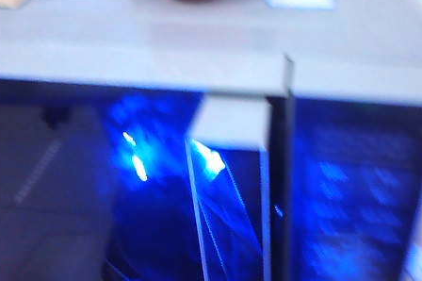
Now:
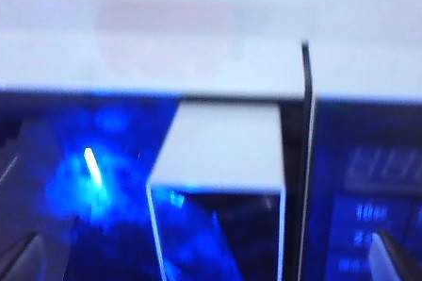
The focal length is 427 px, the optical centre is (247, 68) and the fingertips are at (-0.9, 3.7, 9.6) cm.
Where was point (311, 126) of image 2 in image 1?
[292, 114]
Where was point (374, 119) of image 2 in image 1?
[333, 111]
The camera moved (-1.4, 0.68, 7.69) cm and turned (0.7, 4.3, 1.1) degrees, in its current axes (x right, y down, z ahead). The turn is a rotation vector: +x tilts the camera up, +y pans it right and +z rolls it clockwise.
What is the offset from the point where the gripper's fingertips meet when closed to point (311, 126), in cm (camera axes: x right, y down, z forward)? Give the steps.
Match in image 1: (292, 114)
Lens distortion: small
Corrected for the turn = (292, 114) rotated by (-0.7, -4.3, -1.1) degrees = (261, 118)
Shift in x = 261 - 311 = -50 px
Pixels from centre = 261 - 247 = 14 px
Depth = (focal length * move right - pixels from centre * move ahead) / shift = (427 * (-1.4) - 14 * 7.69) / (-50) = (-597.8 - 107.66) / (-50) = -705.46 / (-50) = 14.1 cm
Right of the camera = (x - centre x) * depth / focal length = (311 - 247) * 14.1 / 427 = 2.1 cm
Down from the camera = (y - centre y) * depth / focal length = (126 - 68) * 14.1 / 427 = 1.9 cm
From the fingertips = (right, down, depth) - fingertips = (2.1, 1.9, 14.1) - (-0.9, 3.7, 9.6) = (3.0, -1.8, 4.5) cm
Between the fingers? no
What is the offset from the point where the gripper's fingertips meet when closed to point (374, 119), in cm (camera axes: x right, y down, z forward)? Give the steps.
Match in image 1: (333, 111)
Lens distortion: small
Corrected for the turn = (333, 111) rotated by (-0.7, -4.3, -1.1) degrees = (301, 114)
Shift in x = 301 - 374 = -73 px
Pixels from centre = 301 - 247 = 54 px
Depth = (focal length * move right - pixels from centre * move ahead) / shift = (427 * (-1.4) - 54 * 7.69) / (-73) = (-597.8 - 415.26) / (-73) = -1013.06 / (-73) = 13.9 cm
Right of the camera = (x - centre x) * depth / focal length = (374 - 247) * 13.9 / 427 = 4.1 cm
Down from the camera = (y - centre y) * depth / focal length = (119 - 68) * 13.9 / 427 = 1.7 cm
From the fingertips = (right, down, depth) - fingertips = (4.1, 1.7, 13.9) - (-0.9, 3.7, 9.6) = (5.0, -2.0, 4.3) cm
Between the fingers? no
